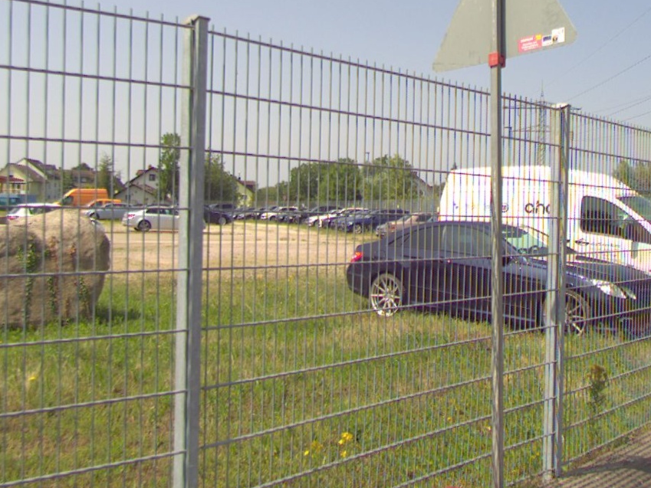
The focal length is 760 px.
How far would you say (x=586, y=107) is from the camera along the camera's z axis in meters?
4.40

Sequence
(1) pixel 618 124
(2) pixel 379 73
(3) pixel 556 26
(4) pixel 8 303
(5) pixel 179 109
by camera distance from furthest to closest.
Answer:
(4) pixel 8 303 > (1) pixel 618 124 > (3) pixel 556 26 > (2) pixel 379 73 > (5) pixel 179 109

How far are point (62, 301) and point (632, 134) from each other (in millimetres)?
6722

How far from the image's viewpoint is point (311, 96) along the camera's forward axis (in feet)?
9.35

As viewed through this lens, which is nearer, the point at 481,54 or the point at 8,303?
the point at 481,54

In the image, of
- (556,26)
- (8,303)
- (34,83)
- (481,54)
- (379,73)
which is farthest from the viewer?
(8,303)

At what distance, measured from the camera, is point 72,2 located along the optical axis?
234cm

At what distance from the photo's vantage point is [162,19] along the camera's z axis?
8.27 ft

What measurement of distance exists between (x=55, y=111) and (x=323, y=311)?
27.4ft

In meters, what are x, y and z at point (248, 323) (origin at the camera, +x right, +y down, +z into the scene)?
(-0.95, 0.95, 9.56)

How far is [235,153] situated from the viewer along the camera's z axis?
2.64 metres

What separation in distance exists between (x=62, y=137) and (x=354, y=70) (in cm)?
123

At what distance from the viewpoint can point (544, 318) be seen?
362 inches

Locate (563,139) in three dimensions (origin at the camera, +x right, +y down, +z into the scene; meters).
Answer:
(1.38, -0.58, 4.32)

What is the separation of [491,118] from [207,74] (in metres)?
1.94

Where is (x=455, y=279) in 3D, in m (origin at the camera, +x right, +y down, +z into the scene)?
(1.73, 0.44, 10.07)

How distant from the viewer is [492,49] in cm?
373

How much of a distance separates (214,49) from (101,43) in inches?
14.5

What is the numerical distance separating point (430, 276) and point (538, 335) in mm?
1978

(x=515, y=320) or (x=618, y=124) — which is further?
(x=515, y=320)

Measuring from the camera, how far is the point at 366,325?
9.35 metres

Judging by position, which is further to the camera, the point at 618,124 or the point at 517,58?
the point at 618,124

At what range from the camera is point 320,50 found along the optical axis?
294 cm
